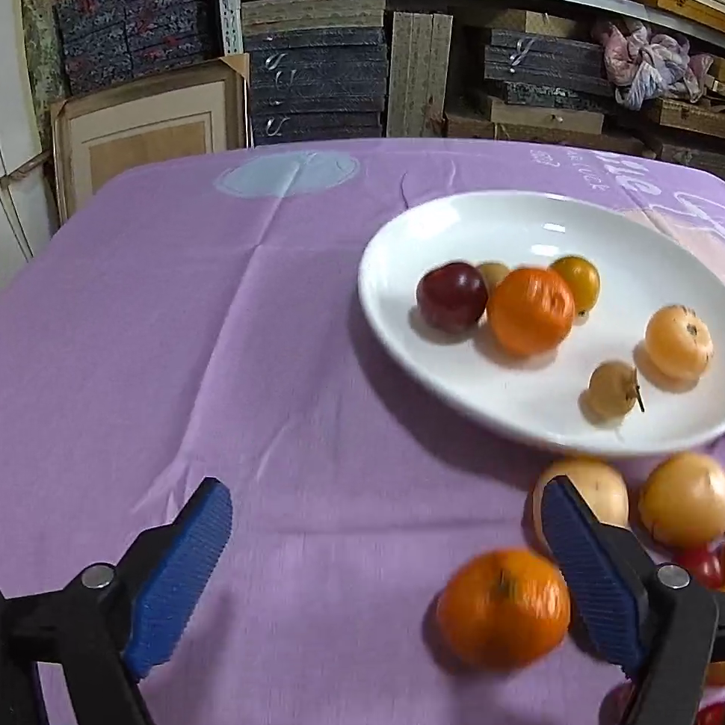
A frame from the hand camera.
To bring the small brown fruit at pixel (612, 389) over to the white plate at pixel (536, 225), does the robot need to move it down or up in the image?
up
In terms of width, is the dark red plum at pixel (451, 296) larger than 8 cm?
no
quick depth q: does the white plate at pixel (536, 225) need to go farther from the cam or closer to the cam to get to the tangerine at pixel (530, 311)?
closer
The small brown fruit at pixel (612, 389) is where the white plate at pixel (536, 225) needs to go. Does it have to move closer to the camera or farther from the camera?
closer
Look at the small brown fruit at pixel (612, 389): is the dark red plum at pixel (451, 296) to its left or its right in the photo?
left
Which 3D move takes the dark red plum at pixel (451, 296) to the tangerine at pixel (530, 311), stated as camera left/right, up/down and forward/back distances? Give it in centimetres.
right 4.1; down 0.8; back 0.9
